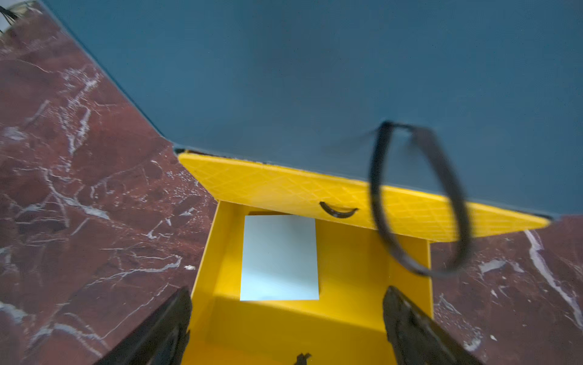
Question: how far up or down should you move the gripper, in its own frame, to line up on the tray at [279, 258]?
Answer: down by 7.3cm

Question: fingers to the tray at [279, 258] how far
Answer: 11.8cm

